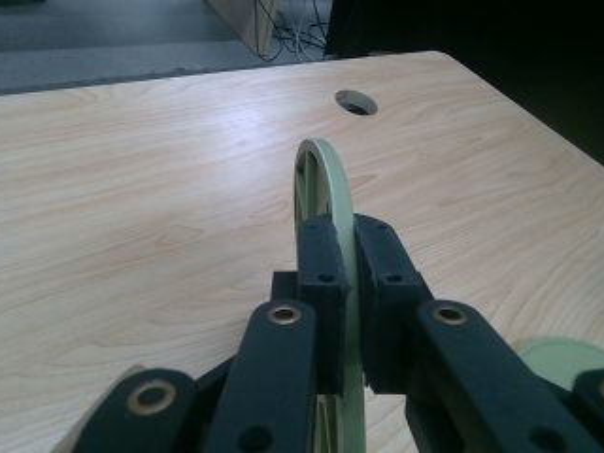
Can you tell how far the spot at pixel x=61, y=25 is from the camera? Answer: The camera is 151.5 centimeters from the spot at pixel x=61, y=25.
Give an estimate of the distance between the spot at pixel x=414, y=59 and the spot at pixel x=536, y=89. Answer: ~40.5 centimeters
What's the camera's distance to the spot at pixel x=414, y=59? Answer: The camera is 56.6 centimeters from the spot at pixel x=414, y=59.
